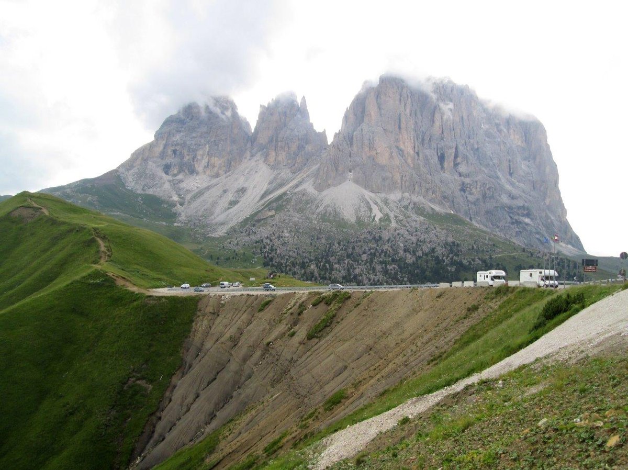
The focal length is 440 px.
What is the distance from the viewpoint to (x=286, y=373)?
57.7 m

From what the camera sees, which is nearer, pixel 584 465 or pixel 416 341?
pixel 584 465

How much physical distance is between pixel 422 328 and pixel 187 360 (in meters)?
49.8

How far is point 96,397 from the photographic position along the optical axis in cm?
7200

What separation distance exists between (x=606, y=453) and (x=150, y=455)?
2627 inches

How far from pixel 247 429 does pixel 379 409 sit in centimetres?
2593

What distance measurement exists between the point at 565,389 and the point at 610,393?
94.4 inches

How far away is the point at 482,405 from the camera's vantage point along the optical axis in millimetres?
20562

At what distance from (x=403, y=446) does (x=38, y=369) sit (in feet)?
258

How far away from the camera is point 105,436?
2635 inches

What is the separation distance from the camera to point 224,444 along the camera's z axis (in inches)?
2063

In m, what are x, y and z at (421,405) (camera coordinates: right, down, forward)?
(6.53, 10.40, 26.59)

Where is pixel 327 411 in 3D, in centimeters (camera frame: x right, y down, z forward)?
(133, 1684, 4166)

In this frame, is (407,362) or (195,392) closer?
(407,362)

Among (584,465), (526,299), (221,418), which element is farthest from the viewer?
(221,418)

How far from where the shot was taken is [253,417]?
174ft

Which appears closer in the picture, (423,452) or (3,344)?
(423,452)

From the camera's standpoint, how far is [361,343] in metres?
51.1

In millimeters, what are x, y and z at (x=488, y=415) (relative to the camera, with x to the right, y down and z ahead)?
(7590, 7864, 19000)

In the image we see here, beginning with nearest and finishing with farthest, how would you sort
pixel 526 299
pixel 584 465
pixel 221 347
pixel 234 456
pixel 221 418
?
pixel 584 465 → pixel 526 299 → pixel 234 456 → pixel 221 418 → pixel 221 347

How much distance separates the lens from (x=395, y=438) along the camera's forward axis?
2269 centimetres

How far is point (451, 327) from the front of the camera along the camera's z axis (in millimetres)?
43312

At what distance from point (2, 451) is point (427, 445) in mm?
72596
